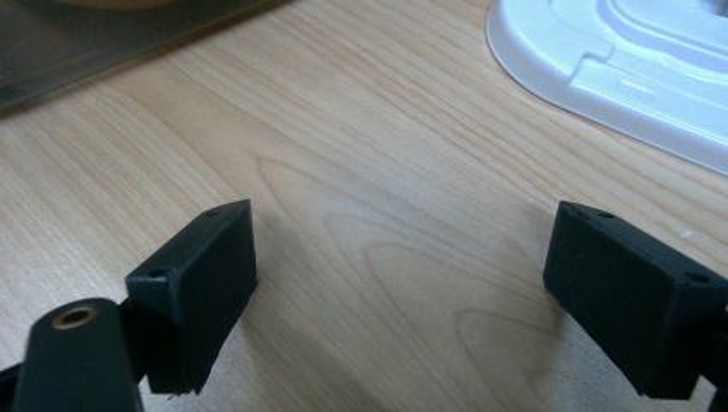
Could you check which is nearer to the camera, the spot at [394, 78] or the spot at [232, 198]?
spot at [232, 198]

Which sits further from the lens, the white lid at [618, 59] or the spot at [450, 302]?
white lid at [618, 59]

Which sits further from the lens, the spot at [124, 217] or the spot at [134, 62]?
spot at [134, 62]

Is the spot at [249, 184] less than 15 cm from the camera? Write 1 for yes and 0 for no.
1

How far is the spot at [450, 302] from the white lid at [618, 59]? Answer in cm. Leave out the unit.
10.4

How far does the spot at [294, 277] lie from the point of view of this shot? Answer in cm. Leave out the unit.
10.2

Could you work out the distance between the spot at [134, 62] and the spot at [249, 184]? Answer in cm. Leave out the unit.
7.6

